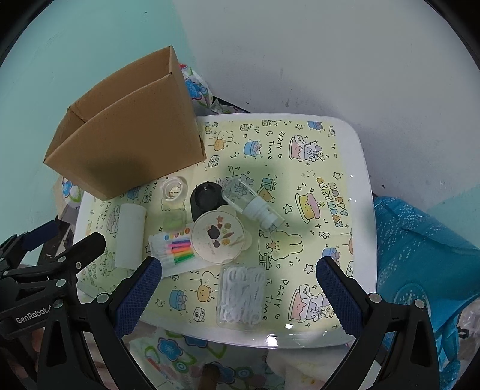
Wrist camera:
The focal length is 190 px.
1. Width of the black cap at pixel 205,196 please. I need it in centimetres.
I'd estimate 5.2 cm.
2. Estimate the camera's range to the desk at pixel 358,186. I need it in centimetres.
It's roughly 25.1 cm from the lens.
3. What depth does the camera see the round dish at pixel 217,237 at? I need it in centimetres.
Close to 24.7 cm.
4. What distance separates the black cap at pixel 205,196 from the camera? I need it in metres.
It's about 0.271 m away.
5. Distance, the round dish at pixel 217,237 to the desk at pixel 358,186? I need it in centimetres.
That's roughly 23.4 cm.
